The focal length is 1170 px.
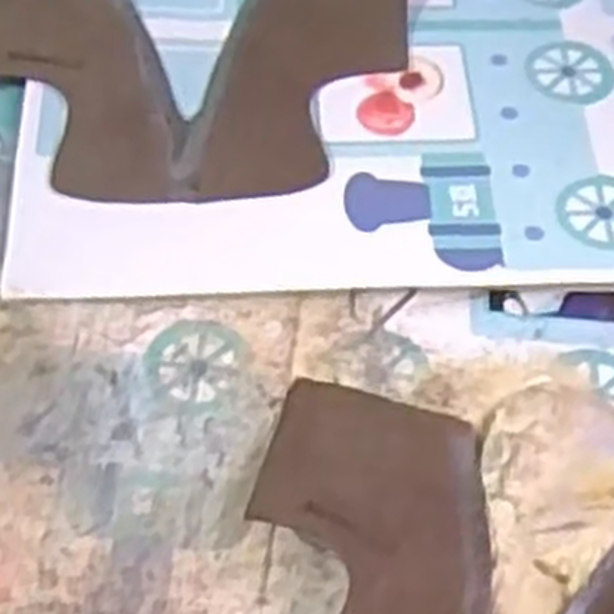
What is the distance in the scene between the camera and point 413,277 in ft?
1.538

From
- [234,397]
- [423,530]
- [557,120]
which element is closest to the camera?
[423,530]

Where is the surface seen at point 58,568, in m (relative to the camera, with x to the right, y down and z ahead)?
(-0.085, 0.089, 0.403)

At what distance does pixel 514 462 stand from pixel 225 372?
0.113m

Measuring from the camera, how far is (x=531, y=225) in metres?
0.472

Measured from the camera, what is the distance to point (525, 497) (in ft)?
1.338

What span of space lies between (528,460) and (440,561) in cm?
5.6

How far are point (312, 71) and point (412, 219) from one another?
0.301 feet

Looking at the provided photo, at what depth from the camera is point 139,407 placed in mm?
438

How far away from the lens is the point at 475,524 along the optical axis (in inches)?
15.74

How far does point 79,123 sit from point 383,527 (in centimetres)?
22.4

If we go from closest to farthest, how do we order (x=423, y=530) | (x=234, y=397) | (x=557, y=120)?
(x=423, y=530), (x=234, y=397), (x=557, y=120)

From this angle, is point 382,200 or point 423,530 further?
point 382,200

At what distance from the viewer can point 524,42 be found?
54.1 centimetres

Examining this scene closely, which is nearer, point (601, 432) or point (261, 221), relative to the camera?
point (601, 432)

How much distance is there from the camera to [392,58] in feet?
1.740

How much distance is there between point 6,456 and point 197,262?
0.352 feet

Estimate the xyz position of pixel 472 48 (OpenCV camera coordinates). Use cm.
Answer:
(7.6, -11.9, 53.7)

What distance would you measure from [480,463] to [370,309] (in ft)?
0.266

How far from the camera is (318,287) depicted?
0.470m

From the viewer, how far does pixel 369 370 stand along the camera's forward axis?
0.453 meters

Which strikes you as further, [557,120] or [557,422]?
[557,120]

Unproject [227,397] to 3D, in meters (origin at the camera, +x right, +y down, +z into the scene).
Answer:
(-0.030, 0.034, 0.442)
